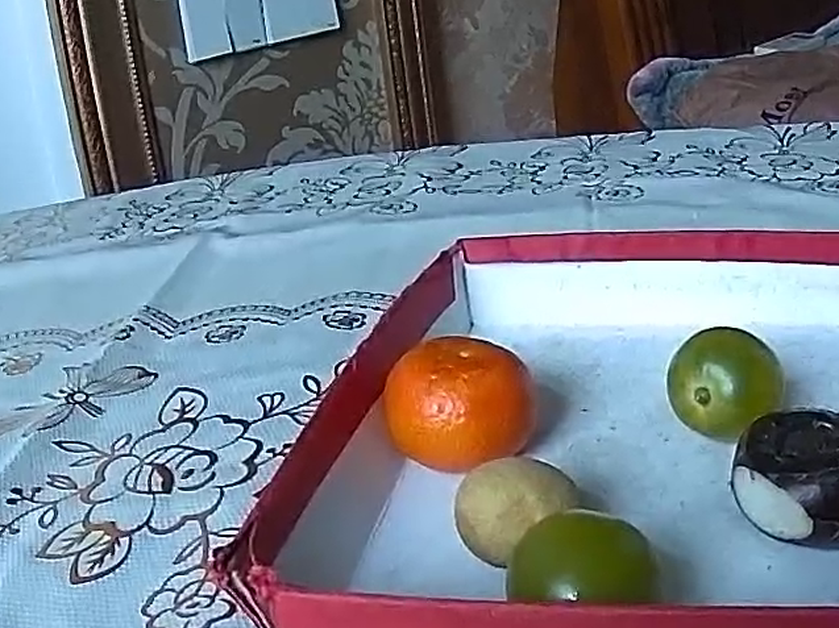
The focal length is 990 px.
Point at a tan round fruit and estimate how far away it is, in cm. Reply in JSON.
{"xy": [513, 494], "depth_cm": 23.2}
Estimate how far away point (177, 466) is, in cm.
30.1
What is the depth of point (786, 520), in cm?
23.4
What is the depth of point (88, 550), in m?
0.264
